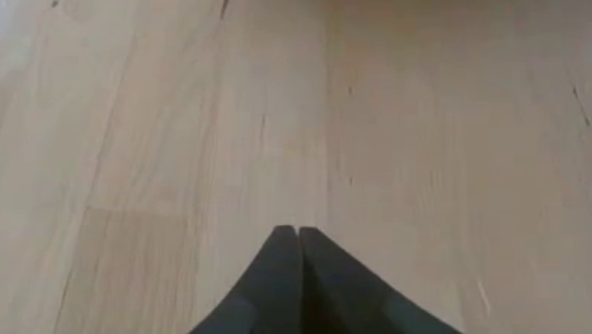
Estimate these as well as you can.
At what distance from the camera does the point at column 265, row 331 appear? 0.063 m.
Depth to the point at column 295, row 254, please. 0.091 m.
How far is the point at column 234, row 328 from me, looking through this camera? 0.063 m.
